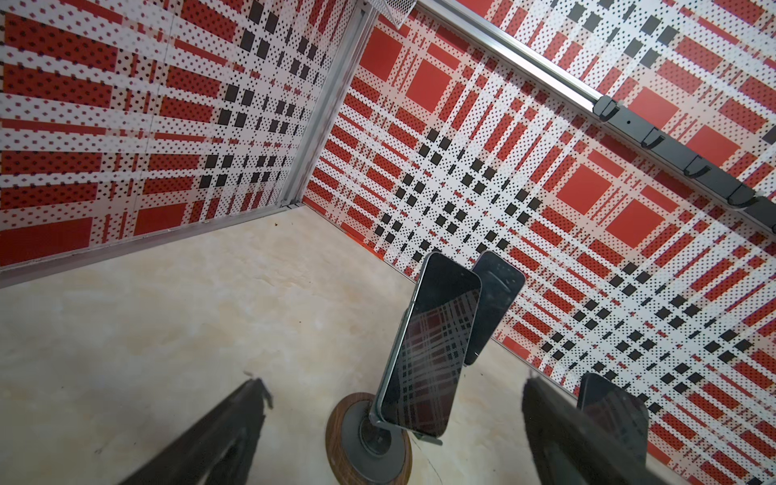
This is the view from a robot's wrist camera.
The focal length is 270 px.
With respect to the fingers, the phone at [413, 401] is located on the right.
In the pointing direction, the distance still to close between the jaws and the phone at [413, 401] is 9 cm.
